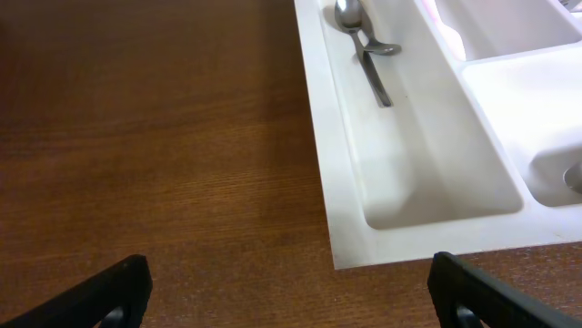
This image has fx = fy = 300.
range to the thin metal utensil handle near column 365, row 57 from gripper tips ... 223 mm
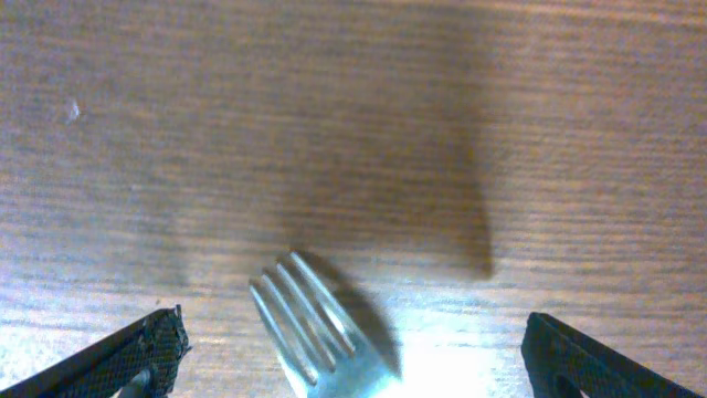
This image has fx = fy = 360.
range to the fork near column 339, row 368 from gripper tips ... 24 mm
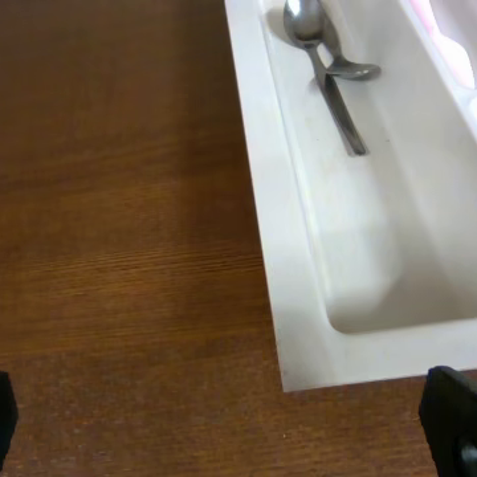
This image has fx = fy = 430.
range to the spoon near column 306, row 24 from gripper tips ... 263 mm
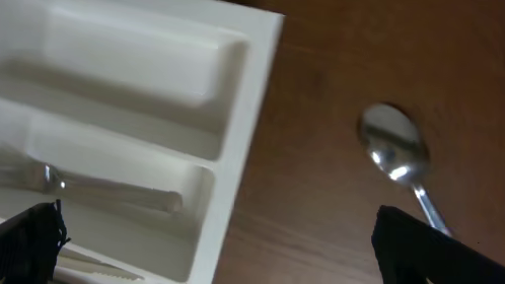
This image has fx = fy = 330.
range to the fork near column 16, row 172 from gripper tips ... 305 mm
